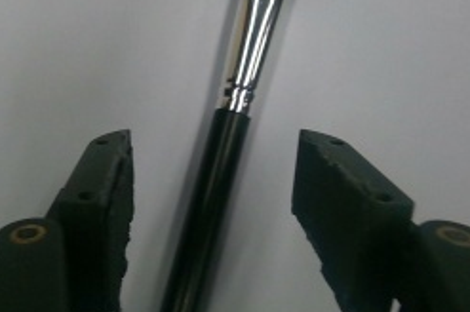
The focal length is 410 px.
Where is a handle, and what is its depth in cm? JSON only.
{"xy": [185, 290], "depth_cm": 12.4}
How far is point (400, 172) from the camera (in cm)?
13.8
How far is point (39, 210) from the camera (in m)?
0.138
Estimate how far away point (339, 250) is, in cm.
7.9
